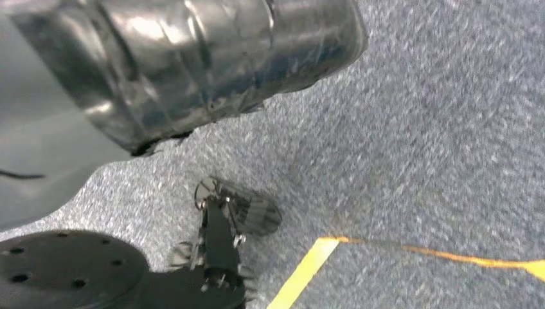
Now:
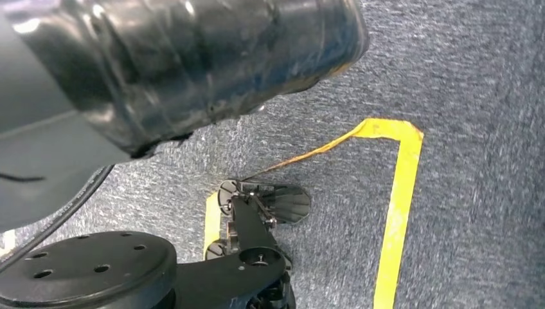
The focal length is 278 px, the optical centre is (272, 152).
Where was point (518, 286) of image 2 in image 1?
out of view
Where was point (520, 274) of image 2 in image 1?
out of view
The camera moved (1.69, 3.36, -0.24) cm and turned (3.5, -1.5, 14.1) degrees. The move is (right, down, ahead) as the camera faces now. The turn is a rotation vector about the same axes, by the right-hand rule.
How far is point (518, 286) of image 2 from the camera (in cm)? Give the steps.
Match in image 1: out of view, so can't triangulate
Depth by eye: about 58.0 cm
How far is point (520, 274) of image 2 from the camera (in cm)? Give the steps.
Match in image 1: out of view, so can't triangulate
Depth by eye: about 57.7 cm
